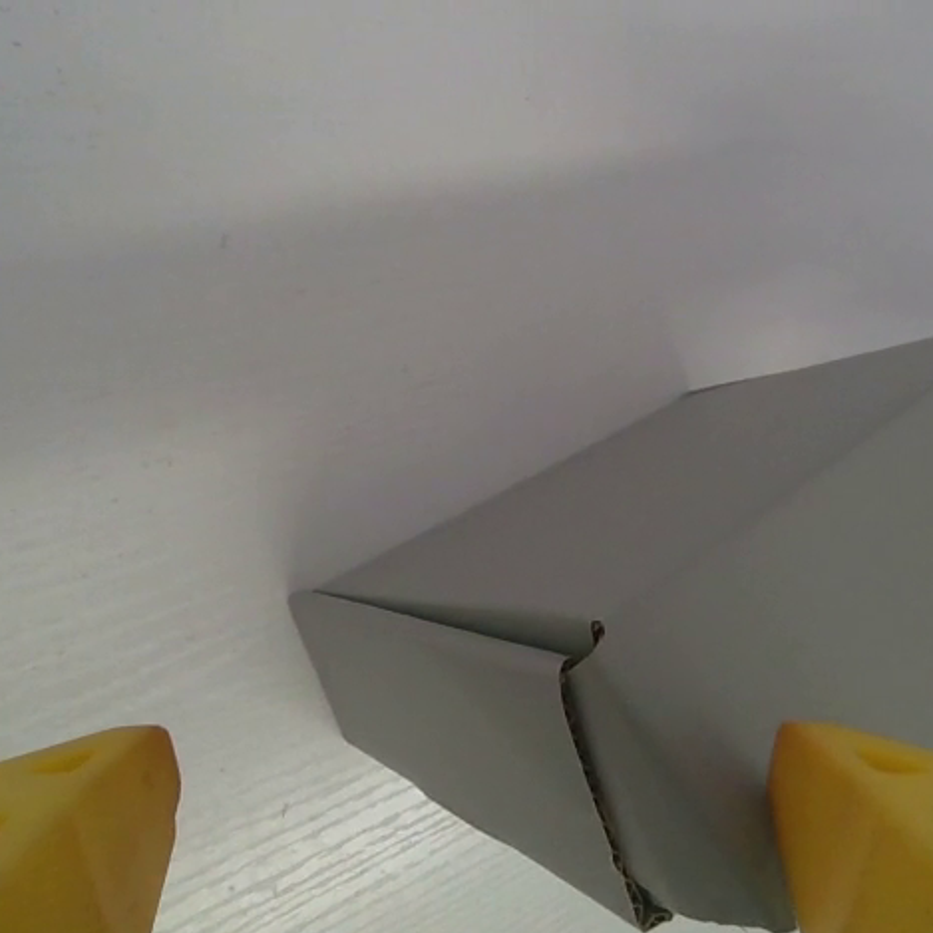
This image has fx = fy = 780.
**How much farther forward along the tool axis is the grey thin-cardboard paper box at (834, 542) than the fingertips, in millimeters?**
32 millimeters

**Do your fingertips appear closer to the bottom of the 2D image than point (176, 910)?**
no

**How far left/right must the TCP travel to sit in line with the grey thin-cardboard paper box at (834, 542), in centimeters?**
5.6 centimeters right

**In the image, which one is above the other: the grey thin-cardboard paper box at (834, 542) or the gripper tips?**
the grey thin-cardboard paper box at (834, 542)

